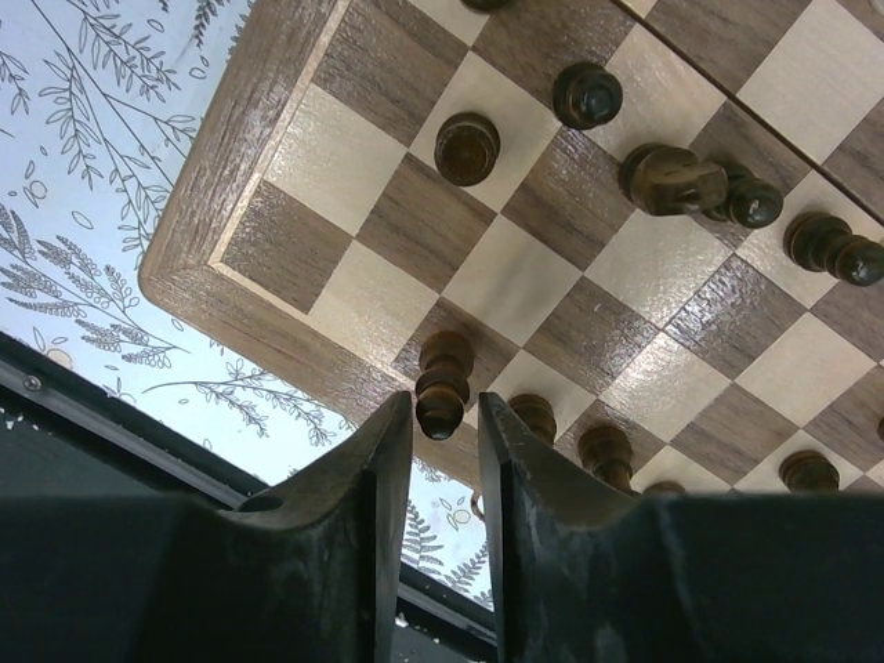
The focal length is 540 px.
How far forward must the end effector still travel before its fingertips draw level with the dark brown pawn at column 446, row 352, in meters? 0.021 meters
